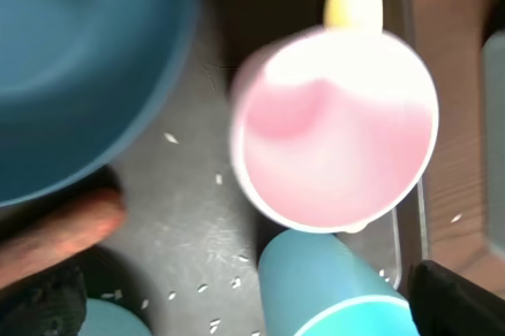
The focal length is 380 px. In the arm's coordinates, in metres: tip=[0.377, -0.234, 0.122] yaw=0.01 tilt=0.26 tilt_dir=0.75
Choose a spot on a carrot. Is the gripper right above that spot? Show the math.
Carrot: pixel (73, 229)
Spot straight below the gripper: (200, 149)
Gap right in the image ≈ -0.066 m
Gap up in the image ≈ -0.032 m
Image right, in the arm's axes = (cos(yaw), sin(yaw)) = (cos(0.01), sin(0.01)) = (1.000, 0.010)
Image up, in the arm's axes = (-sin(yaw), cos(yaw)) = (-0.010, 1.000)
Move = gap right * image right + gap up * image up = -0.066 * (1.000, 0.010) + (-0.032) * (-0.010, 1.000) = (-0.066, -0.033) m
Target = tip + move = (0.377, -0.234) + (-0.066, -0.033) = (0.311, -0.267) m
Distance to move = sqrt((-0.066)^2 + (-0.033)^2) = 0.074 m
Lined up (within 0.02 m)? 0.074 >= 0.02, so no
